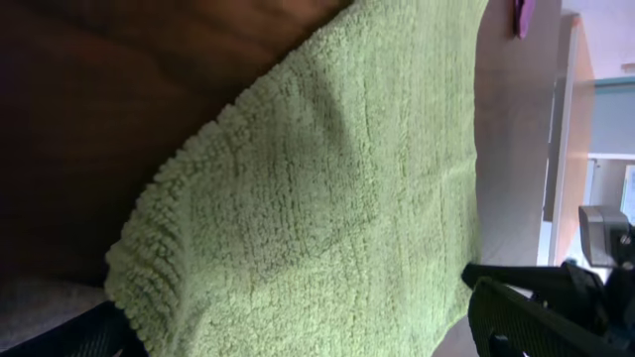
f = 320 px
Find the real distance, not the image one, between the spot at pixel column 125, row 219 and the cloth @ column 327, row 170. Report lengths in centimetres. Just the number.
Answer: 8.0
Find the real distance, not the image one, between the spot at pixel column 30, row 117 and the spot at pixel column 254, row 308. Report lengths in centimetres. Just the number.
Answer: 8.9
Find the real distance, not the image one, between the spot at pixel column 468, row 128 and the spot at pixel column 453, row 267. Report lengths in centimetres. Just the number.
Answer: 12.0
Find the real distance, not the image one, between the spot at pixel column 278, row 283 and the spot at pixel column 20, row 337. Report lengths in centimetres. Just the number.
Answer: 7.5
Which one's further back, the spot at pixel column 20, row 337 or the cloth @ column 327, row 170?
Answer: cloth @ column 327, row 170
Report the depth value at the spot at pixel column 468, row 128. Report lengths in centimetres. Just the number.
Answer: 27.2
